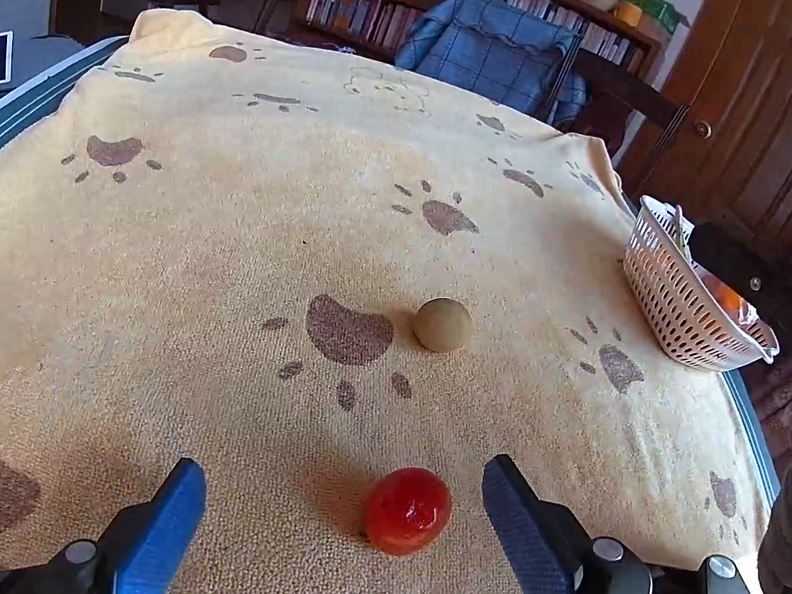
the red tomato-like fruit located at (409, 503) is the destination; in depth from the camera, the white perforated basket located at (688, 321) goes closer
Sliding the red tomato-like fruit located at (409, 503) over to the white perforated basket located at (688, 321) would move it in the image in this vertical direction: up.
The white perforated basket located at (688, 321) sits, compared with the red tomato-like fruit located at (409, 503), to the right in the photo.
